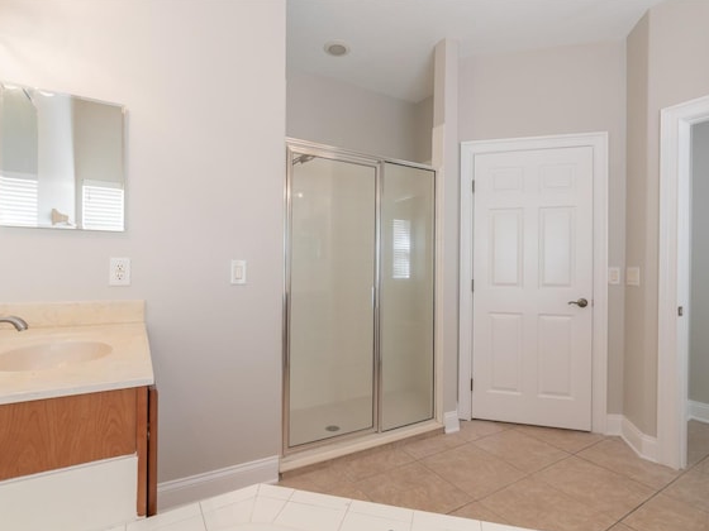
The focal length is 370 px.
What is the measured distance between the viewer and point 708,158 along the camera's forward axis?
9.56ft

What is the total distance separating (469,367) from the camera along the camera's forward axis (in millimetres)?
2842

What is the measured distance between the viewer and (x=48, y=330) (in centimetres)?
148

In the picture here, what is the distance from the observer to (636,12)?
2.36 meters

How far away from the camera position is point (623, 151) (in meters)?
2.60

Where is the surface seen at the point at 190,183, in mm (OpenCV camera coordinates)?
(-797, -397, 1801)

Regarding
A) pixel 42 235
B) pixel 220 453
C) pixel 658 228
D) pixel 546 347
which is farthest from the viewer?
pixel 546 347

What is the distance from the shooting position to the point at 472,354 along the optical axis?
2851mm

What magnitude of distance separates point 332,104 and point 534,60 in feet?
5.36

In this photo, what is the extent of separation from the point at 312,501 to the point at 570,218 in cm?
273

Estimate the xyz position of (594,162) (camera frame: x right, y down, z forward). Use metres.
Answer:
(1.72, -0.74, 2.65)

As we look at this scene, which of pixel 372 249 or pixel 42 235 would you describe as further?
pixel 372 249

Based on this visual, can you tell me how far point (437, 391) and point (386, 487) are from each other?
899mm

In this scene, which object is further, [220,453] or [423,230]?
[423,230]

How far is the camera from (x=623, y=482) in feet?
6.66

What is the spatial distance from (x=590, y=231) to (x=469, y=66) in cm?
156

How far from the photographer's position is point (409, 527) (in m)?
0.60

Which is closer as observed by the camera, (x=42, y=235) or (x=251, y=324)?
(x=42, y=235)

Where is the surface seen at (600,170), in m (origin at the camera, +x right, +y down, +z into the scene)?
(1.75, -0.68, 2.63)

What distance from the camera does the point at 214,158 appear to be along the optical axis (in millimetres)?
1856

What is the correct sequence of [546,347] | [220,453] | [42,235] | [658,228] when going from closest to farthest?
1. [42,235]
2. [220,453]
3. [658,228]
4. [546,347]

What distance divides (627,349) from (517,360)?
0.71m

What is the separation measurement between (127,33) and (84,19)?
0.16 metres
